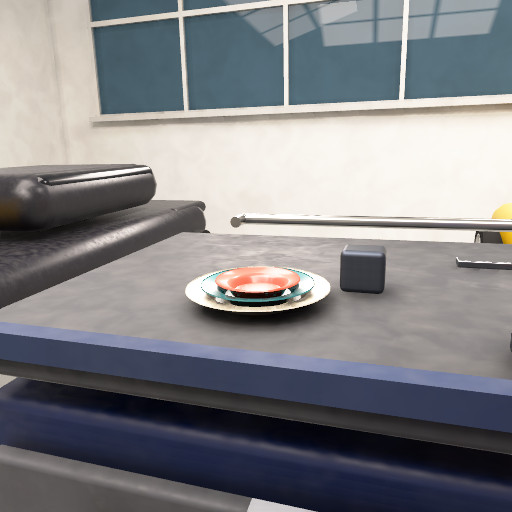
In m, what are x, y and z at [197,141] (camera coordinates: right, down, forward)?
(-0.747, -1.463, 5.760)

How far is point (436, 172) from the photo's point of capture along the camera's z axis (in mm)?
5024

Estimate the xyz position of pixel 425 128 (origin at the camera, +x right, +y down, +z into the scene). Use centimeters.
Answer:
(186.2, -140.0, 495.2)

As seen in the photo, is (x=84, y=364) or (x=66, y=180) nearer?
(x=84, y=364)

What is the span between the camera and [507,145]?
15.618ft

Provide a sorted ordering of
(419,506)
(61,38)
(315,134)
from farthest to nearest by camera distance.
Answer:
(61,38) → (315,134) → (419,506)

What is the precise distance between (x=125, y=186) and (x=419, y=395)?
331.7 cm

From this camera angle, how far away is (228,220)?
589.1 centimetres

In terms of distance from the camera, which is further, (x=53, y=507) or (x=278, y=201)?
(x=278, y=201)

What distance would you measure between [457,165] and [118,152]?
426.8 cm

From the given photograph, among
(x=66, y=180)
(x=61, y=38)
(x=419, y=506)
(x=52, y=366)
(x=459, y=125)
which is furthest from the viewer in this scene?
(x=61, y=38)

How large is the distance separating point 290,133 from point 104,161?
104.09 inches

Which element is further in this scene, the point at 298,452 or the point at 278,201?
the point at 278,201

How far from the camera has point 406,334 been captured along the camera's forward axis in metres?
0.484

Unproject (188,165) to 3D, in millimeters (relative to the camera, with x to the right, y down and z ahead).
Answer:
(-879, -1179, 5874)

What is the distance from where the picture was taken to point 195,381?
1.333 feet

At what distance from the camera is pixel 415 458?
1.398 feet

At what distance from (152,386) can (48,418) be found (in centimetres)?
18.4

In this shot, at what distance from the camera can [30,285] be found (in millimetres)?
2340

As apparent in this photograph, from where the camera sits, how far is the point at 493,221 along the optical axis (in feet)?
3.000

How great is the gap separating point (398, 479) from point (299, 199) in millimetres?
5229

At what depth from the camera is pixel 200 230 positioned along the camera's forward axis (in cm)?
420.4

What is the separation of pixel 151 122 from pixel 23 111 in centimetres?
156.0
